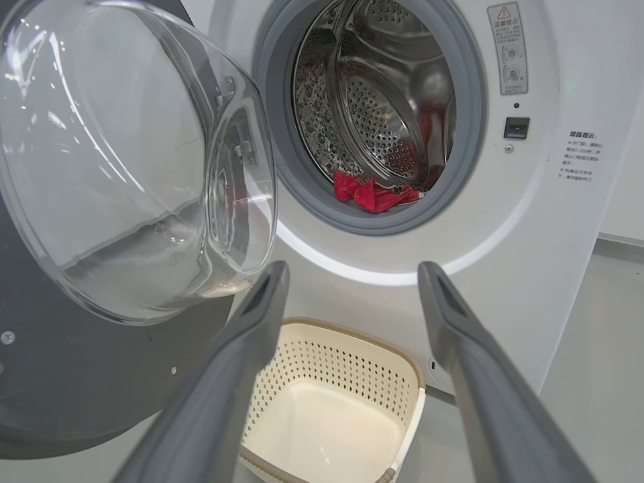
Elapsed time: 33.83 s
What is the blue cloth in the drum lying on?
The cloth in the drum is red, not blue, and it lies at the bottom front of the metal drum.
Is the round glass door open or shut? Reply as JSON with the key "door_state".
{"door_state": "open"}
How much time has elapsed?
33.83 s
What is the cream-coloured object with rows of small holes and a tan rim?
A laundry basket
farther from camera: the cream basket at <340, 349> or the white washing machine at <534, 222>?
The cream basket.
